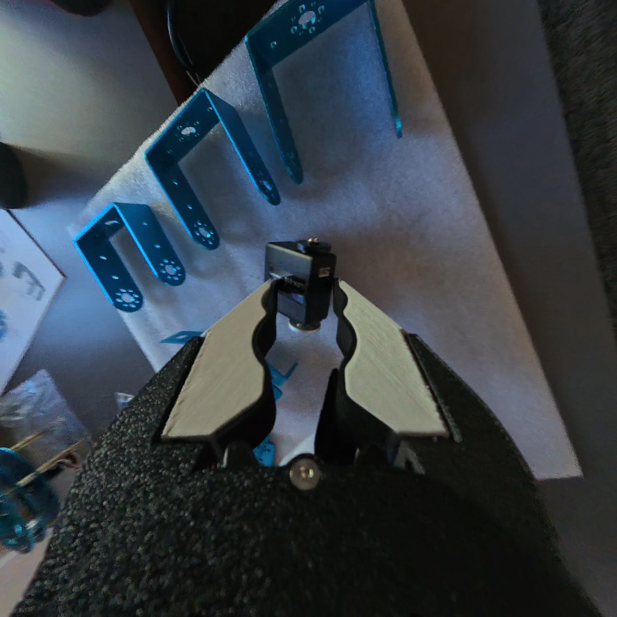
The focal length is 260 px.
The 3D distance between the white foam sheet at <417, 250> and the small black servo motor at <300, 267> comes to 68 millimeters.
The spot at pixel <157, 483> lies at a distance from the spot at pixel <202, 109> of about 174 millimeters.
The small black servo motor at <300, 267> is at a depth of 134 millimeters.
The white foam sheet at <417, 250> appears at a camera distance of 147 millimeters.
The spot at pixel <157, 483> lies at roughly 53 millimeters from the camera.
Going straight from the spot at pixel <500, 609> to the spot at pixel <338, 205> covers 156 millimeters.
